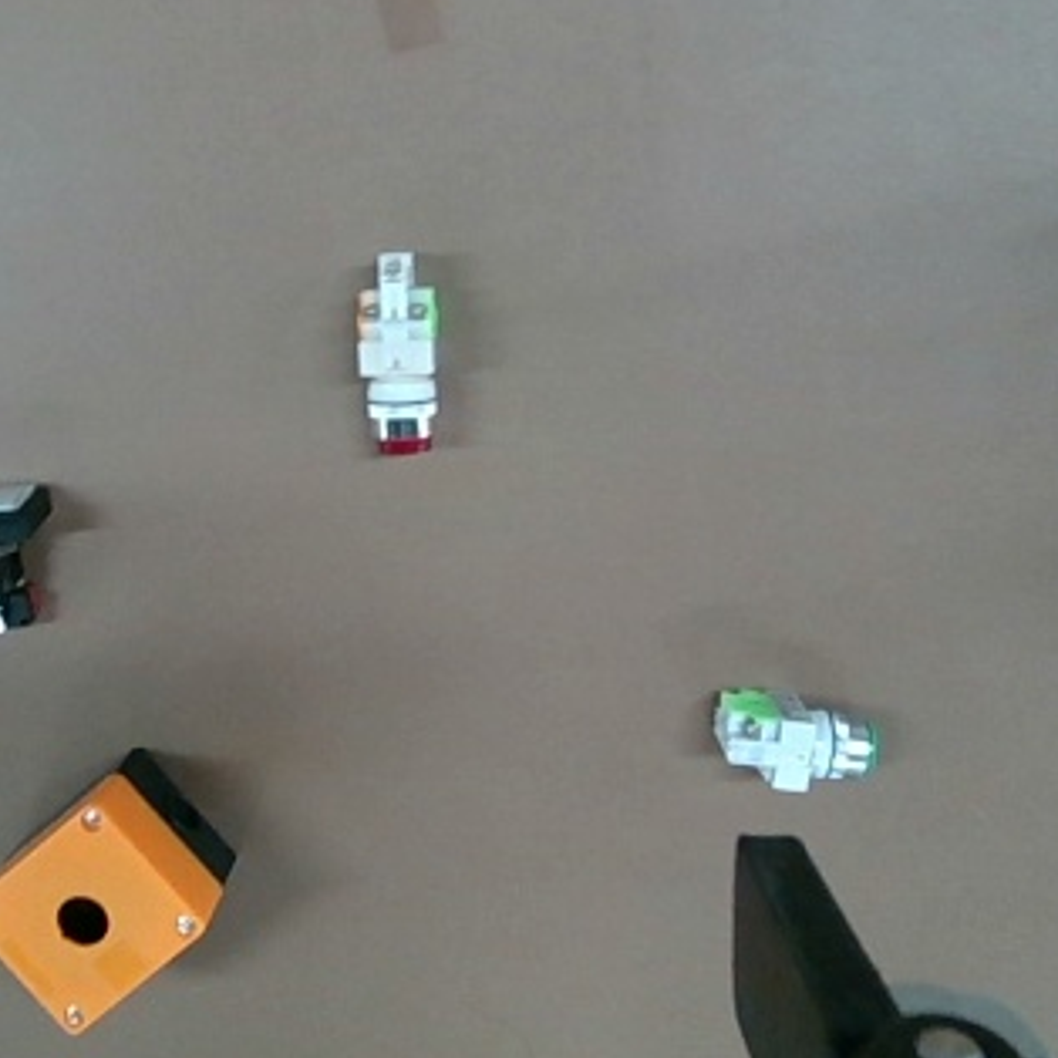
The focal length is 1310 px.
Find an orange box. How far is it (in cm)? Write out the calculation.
Pixel: (96, 894)
Opposite edges: (48, 829), (167, 966)
Apparent size = sqrt((167 - 48)**2 + (966 - 829)**2) = 181 px
Real size ~ 7.4 cm
Depth = focal length * real size / apparent size = 1310 * 7.4 / 181 = 53.6 cm
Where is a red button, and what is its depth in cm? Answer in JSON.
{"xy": [402, 362], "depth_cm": 53.0}
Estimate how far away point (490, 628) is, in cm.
56.9
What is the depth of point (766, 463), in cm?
55.4
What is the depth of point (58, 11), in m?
0.55
